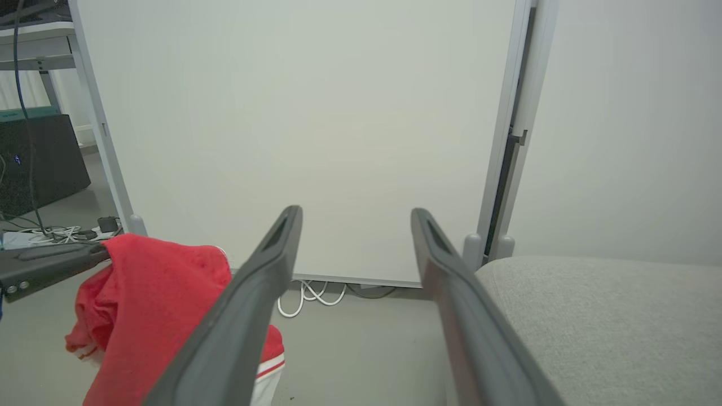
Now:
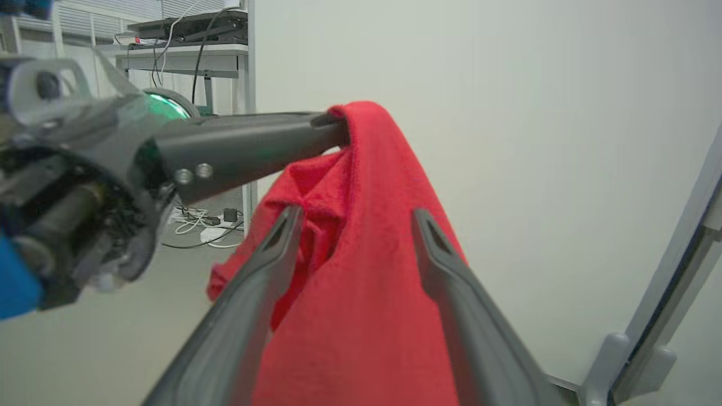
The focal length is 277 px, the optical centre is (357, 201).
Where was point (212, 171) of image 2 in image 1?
moved
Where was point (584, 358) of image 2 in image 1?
hidden
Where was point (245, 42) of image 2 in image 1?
[70, 19]
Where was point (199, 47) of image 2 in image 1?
[13, 31]
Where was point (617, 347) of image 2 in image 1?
[473, 244]
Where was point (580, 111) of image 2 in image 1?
[406, 56]
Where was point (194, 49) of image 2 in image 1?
[6, 34]
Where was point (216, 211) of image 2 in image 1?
[89, 224]
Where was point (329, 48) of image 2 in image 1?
[166, 15]
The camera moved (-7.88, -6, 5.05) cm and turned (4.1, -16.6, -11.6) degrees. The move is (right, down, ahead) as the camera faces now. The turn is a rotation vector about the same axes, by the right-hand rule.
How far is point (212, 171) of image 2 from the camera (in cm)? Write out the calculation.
In image 1: it moved, so can't triangulate
Estimated depth ≈ 8.8 cm
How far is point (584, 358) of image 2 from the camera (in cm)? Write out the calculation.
In image 1: hidden, so can't triangulate
Estimated depth ≈ 57.6 cm
